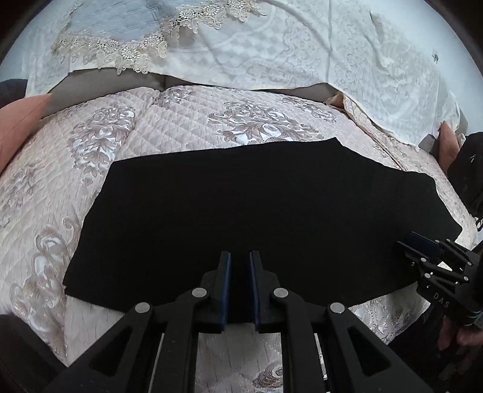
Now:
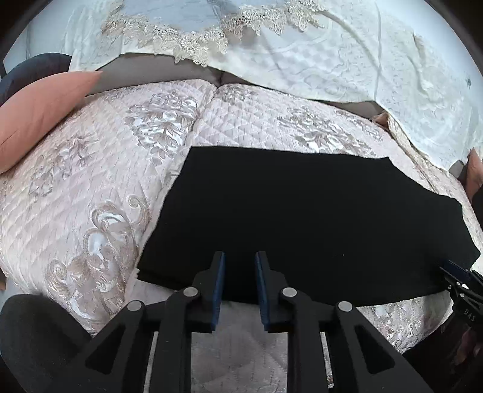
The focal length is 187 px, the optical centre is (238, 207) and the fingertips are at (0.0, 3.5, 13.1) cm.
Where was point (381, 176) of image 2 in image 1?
[328, 158]
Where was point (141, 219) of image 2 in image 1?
[75, 239]
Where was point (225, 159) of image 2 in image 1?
[143, 168]
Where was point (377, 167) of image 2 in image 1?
[321, 150]
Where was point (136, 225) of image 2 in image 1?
[71, 245]
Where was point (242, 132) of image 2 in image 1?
[166, 137]
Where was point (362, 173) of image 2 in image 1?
[304, 159]
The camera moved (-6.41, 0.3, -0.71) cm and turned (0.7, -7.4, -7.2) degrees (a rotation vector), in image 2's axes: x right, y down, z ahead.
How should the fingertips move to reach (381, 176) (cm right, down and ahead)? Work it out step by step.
Same point in image 1: (328, 158)
Lens distortion: too large to triangulate
Depth: about 20.6 cm
Right of the camera: about 20.4 cm
Down from the camera: about -4.5 cm
From the fingertips = (right, down, depth) - fingertips = (20.4, -4.5, 20.6) - (0.0, 3.5, 13.1) = (20.4, -8.0, 7.5) cm
If I closed now, would that point be between the fingertips? no
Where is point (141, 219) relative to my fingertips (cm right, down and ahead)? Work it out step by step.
Same point in image 1: (75, 239)
Lens distortion: too large to triangulate
Depth: about 17.2 cm
Right of the camera: about -10.0 cm
Down from the camera: about 1.2 cm
From the fingertips = (right, down, depth) - fingertips = (-10.0, 1.2, 17.2) - (0.0, 3.5, 13.1) = (-10.0, -2.3, 4.1) cm
If I closed now, would that point be between the fingertips? no
